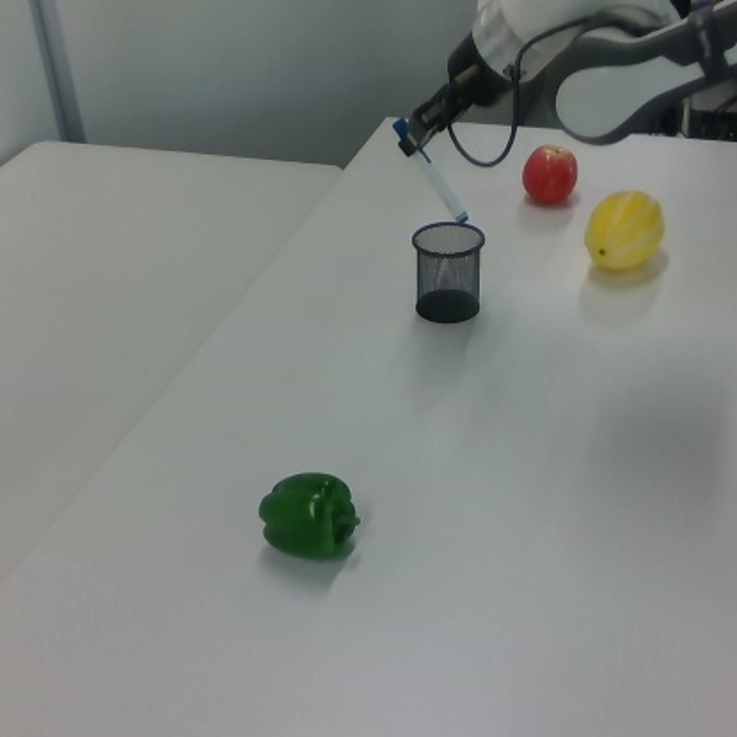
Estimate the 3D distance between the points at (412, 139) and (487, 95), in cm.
12.5
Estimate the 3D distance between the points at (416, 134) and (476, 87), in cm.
10.0
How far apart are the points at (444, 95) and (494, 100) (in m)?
0.054
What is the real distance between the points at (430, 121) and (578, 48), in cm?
21.4
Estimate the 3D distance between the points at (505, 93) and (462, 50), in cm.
6.4
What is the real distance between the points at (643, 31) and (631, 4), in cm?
3.9
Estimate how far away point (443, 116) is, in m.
1.203
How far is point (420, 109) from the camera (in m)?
1.178
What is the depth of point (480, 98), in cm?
116.3
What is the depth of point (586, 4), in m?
1.034
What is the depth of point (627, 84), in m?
0.979
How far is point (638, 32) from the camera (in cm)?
101.0
